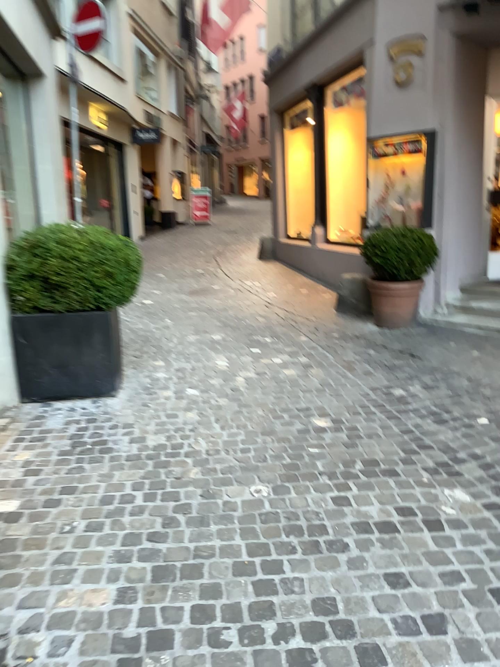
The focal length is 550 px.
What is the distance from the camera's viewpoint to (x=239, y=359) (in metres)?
4.38

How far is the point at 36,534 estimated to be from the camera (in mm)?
2207

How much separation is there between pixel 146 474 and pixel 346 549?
3.46 ft

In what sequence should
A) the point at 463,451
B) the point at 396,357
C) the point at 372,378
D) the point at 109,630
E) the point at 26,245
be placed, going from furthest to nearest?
the point at 396,357
the point at 372,378
the point at 26,245
the point at 463,451
the point at 109,630

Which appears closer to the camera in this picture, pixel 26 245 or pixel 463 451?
pixel 463 451

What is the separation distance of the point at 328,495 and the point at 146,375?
1.96m

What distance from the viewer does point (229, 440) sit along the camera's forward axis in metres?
3.10

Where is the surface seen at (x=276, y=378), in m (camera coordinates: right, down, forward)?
(0.20, 0.37, 4.02)

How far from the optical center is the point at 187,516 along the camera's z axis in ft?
7.70

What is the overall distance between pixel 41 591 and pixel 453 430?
91.3 inches

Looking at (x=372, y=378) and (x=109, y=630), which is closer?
(x=109, y=630)

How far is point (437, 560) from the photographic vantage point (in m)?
2.06

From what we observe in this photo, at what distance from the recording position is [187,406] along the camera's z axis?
3.56 metres

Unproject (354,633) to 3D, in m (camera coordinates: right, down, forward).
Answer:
(0.32, 0.93, 1.69)

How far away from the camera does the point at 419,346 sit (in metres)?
4.65

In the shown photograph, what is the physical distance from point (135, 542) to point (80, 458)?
0.82 metres

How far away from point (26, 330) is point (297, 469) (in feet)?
6.61

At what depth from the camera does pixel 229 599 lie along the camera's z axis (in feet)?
6.09

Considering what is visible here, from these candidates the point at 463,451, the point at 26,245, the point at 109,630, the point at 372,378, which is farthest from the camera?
the point at 372,378

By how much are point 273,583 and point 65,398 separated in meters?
2.21

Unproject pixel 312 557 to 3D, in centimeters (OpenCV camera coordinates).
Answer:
(24, 87, 209)

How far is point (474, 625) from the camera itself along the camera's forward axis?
5.67 feet
